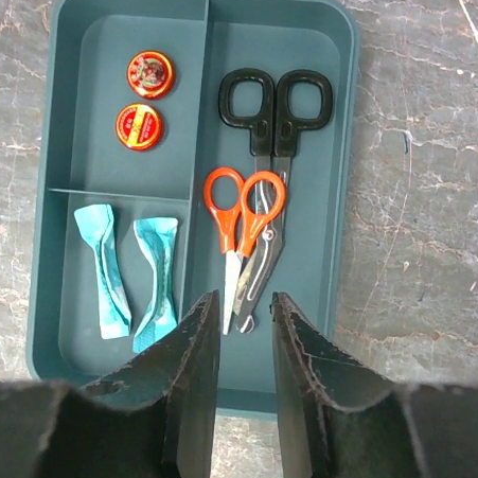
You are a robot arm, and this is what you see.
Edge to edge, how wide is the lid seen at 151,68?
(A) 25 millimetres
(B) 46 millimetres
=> (A) 25 millimetres
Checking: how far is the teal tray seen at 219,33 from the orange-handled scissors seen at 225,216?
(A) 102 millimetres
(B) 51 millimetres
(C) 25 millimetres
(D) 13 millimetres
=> (A) 102 millimetres
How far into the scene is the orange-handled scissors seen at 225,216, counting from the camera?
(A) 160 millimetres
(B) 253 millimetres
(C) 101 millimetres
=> (B) 253 millimetres
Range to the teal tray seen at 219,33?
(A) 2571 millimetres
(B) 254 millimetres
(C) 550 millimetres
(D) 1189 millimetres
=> (B) 254 millimetres
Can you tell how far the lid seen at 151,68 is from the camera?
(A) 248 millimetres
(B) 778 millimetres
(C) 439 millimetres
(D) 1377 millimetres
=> (A) 248 millimetres
